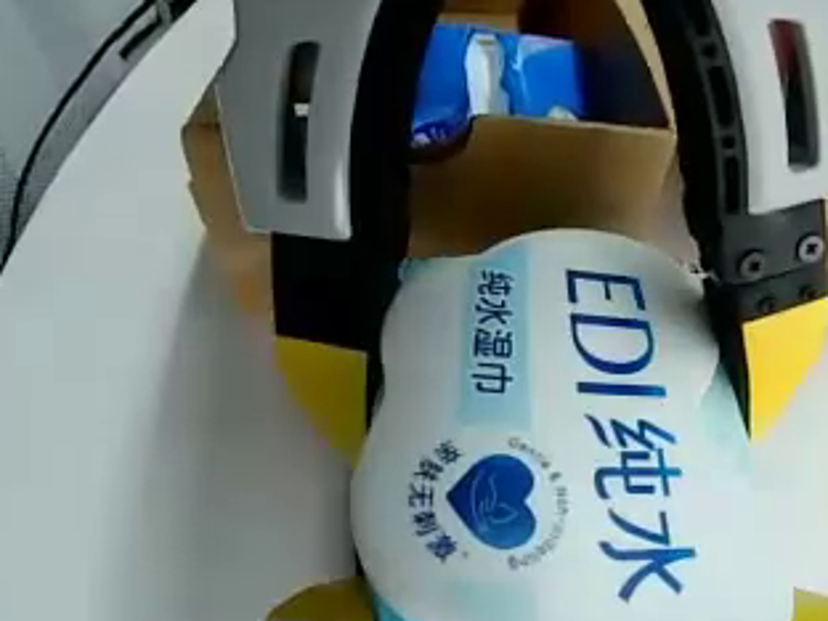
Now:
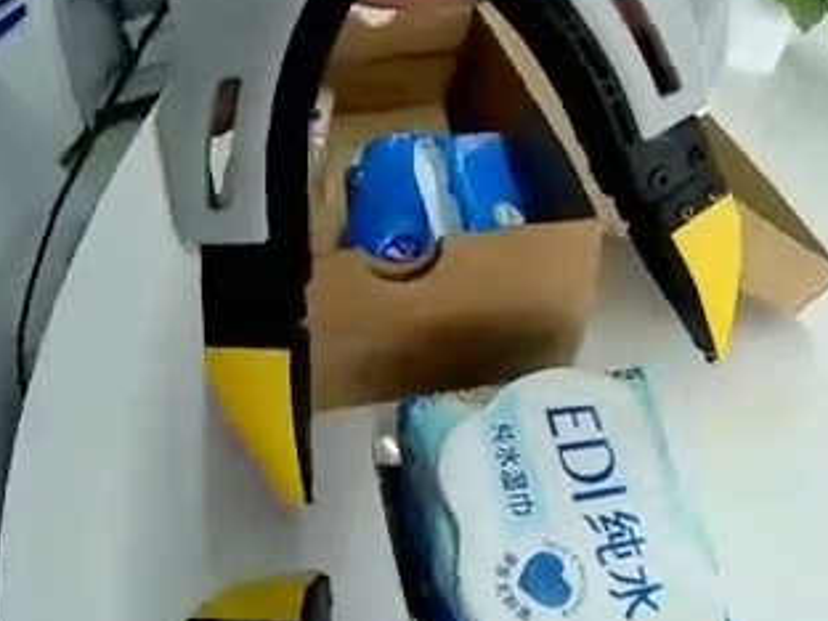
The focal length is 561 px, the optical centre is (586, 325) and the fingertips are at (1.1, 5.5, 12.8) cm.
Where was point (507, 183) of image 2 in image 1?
[571, 89]
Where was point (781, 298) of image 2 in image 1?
out of view
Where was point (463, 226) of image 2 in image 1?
[507, 113]
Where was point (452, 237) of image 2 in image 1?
[489, 118]
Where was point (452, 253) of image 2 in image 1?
[485, 135]
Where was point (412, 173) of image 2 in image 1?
[463, 64]
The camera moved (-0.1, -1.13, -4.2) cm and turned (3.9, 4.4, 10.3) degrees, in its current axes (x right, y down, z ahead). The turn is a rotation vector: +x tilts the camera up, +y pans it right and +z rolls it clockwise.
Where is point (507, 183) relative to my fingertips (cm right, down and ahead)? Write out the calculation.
In image 1: (571, 89)
Lens distortion: too large to triangulate
Depth ≈ 27.8 cm
Right of the camera ≈ -4.0 cm
Down from the camera ≈ -7.3 cm
Offset = (right, down, depth) - fingertips = (-4.0, -7.3, 27.8) - (1.1, 5.5, 12.8) = (-5.1, -12.8, 15.0) cm
Between the fingers? no
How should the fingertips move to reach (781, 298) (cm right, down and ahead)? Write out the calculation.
In image 1: out of view, so can't triangulate
Depth ≈ 29.0 cm
Right of the camera ≈ 10.5 cm
Down from the camera ≈ -1.5 cm
Offset = (right, down, depth) - fingertips = (10.5, -1.5, 29.0) - (1.1, 5.5, 12.8) = (9.4, -7.0, 16.2) cm
Between the fingers? no
